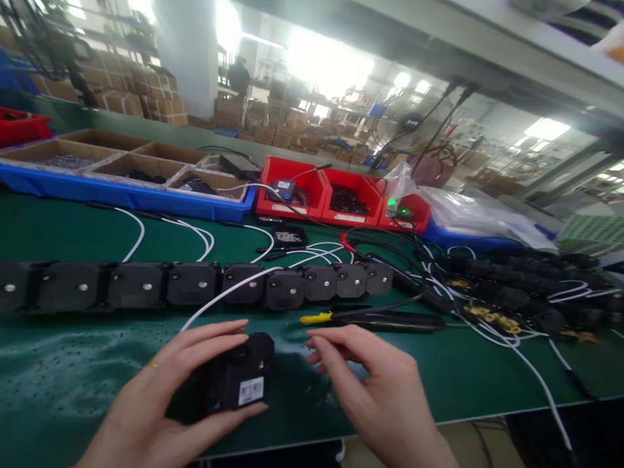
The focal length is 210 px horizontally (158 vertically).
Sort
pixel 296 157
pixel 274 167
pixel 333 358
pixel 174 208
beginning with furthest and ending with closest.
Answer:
pixel 296 157 > pixel 274 167 > pixel 174 208 > pixel 333 358

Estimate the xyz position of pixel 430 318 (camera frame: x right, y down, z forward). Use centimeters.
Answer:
(19.4, 18.4, 34.8)

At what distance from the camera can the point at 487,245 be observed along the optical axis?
70.4 cm

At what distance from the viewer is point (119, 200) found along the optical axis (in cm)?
35.8

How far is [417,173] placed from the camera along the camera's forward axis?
1062 mm

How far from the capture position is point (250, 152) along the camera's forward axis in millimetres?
1226

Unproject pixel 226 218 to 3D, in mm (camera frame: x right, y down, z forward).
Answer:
(-178, -42, 419)

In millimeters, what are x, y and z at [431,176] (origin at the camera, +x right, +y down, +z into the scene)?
(567, -361, 1029)

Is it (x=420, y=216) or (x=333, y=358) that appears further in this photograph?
(x=420, y=216)

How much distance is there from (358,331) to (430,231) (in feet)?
1.735

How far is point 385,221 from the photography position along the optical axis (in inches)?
22.88

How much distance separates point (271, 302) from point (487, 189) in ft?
4.344

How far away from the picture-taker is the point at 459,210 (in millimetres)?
565

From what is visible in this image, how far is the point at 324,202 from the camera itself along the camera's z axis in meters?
0.496

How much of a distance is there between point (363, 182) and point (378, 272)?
40.7cm

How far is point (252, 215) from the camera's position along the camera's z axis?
1.512 feet

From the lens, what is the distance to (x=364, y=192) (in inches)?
23.95

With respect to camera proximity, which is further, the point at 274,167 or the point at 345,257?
the point at 274,167

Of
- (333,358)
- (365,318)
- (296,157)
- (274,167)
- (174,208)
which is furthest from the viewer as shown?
(296,157)

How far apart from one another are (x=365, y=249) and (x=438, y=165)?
84.4cm

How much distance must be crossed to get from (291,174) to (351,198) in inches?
7.64

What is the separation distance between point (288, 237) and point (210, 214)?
17.2 cm
